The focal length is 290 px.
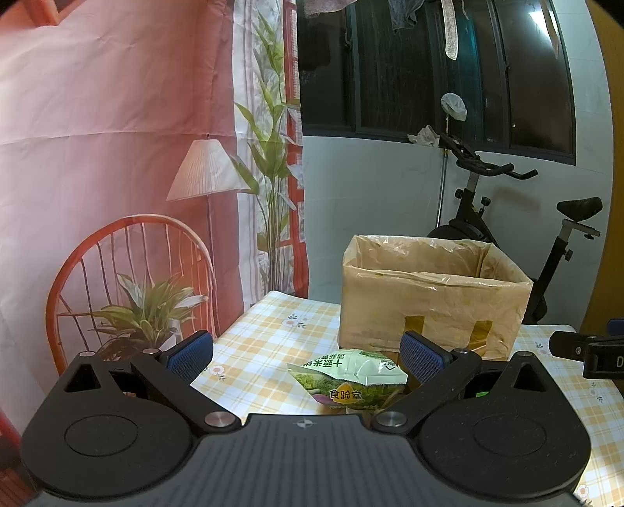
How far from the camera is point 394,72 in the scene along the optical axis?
1.519 meters

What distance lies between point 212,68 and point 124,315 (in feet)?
1.736

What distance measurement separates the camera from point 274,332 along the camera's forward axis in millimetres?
648

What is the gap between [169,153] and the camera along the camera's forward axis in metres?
0.461

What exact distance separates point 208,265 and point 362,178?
3.516 feet

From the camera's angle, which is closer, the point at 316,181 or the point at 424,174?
the point at 316,181

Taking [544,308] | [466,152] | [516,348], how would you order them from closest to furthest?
[516,348]
[544,308]
[466,152]

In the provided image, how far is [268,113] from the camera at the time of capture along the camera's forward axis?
2.415 feet

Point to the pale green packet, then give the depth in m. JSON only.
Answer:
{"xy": [347, 373], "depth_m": 0.346}

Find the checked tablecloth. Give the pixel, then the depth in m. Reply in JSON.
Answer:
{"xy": [273, 343], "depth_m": 0.605}

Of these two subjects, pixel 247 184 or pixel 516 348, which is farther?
pixel 247 184

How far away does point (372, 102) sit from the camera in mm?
1511

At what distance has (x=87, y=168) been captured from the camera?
0.317 metres

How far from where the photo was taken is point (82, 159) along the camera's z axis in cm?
30.4

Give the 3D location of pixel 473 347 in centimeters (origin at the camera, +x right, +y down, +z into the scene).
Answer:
(26.0, 12.8, 38.3)

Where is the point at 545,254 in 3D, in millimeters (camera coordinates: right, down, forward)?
(1275, -56, 1155)

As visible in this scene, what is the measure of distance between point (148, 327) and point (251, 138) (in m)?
0.514

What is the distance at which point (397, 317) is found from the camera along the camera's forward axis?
406 mm

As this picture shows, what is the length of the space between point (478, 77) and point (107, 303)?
226.5 cm
